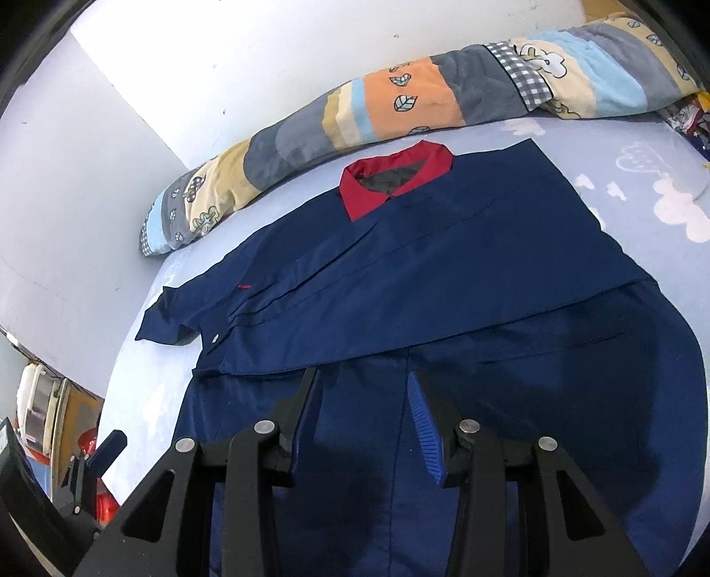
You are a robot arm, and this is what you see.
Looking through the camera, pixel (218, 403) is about 263 millimeters away.
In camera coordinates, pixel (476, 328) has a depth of 185 millimeters.
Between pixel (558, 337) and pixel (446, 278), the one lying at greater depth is pixel (446, 278).
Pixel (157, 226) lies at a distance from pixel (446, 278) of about 857 millimeters.
